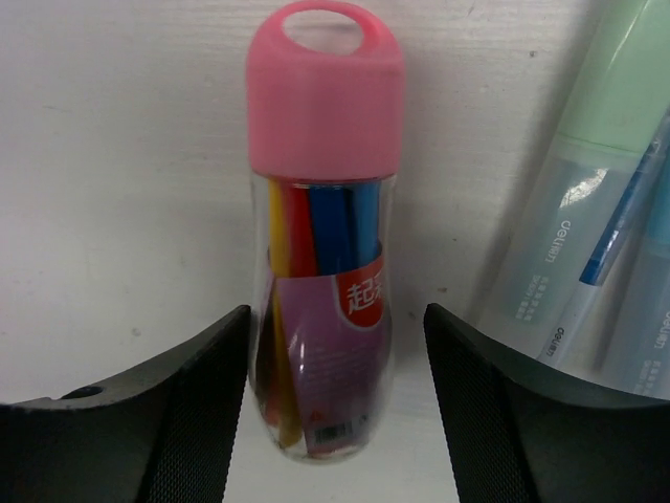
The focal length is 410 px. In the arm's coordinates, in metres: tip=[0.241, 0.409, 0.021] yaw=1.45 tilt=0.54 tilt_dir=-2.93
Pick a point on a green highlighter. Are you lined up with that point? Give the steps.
Green highlighter: at (620, 99)
Spot straight below the gripper: (339, 307)
Error right in the picture ≈ 0.076 m
Error up in the picture ≈ 0.071 m
Picture right, in the arm's axes = (cos(yaw), sin(yaw)) = (cos(1.45), sin(1.45)) = (0.121, 0.993)
Picture up, in the arm's axes = (-sin(yaw), cos(yaw)) = (-0.993, 0.121)
Move = error right × picture right + error up × picture up = 0.076 × (0.121, 0.993) + 0.071 × (-0.993, 0.121) = (-0.061, 0.084) m
Target = tip + move = (0.241, 0.409) + (-0.061, 0.084) = (0.180, 0.493) m
Length of the move = √((-0.061)² + 0.084²) = 0.104 m
Lined up (within 0.02 m)? 0.104 ≥ 0.02, so no
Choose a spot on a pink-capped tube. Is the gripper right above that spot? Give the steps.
Pink-capped tube: at (325, 110)
Spot straight below the gripper: (339, 307)
Error right in the picture ≈ 0.003 m
Error up in the picture ≈ 0.068 m
Picture right, in the arm's axes = (cos(yaw), sin(yaw)) = (cos(1.45), sin(1.45)) = (0.121, 0.993)
Picture up, in the arm's axes = (-sin(yaw), cos(yaw)) = (-0.993, 0.121)
Move = error right × picture right + error up × picture up = 0.003 × (0.121, 0.993) + 0.068 × (-0.993, 0.121) = (-0.067, 0.011) m
Target = tip + move = (0.241, 0.409) + (-0.067, 0.011) = (0.174, 0.420) m
Length of the move = √((-0.067)² + 0.011²) = 0.068 m
Lined up (within 0.02 m)? 0.068 ≥ 0.02, so no
